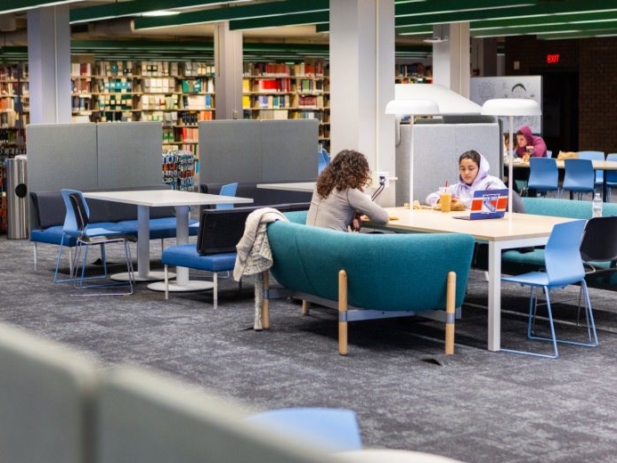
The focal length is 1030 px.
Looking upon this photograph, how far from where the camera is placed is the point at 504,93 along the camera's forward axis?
17399 mm

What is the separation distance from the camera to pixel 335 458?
863 millimetres

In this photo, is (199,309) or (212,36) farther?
(212,36)

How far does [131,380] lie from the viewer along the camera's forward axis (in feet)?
3.44

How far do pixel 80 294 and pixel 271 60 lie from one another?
16.6 m

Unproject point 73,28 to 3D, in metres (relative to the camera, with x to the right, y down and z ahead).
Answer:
(-4.14, -3.56, 18.13)

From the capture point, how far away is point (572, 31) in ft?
54.7

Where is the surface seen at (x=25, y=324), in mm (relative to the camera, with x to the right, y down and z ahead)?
(-1960, 644, 7137)

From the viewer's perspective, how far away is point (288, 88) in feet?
70.4

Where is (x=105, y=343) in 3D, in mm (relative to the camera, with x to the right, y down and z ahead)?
(-1279, 704, 6495)

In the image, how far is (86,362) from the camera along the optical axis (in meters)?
1.13

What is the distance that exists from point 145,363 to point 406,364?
1504mm

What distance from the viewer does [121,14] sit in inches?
538

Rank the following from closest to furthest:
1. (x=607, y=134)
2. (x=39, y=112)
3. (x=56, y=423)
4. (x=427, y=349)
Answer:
(x=56, y=423) < (x=427, y=349) < (x=39, y=112) < (x=607, y=134)

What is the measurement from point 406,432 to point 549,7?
9.42m

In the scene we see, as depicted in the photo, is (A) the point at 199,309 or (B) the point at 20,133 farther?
(B) the point at 20,133

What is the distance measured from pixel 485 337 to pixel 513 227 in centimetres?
73

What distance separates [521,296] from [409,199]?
46.3 inches

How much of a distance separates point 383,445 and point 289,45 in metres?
18.1

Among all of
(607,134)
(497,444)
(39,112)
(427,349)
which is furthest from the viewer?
(607,134)

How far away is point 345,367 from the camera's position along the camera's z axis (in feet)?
19.2

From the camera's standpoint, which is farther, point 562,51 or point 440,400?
point 562,51

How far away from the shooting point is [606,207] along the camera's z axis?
7.57m
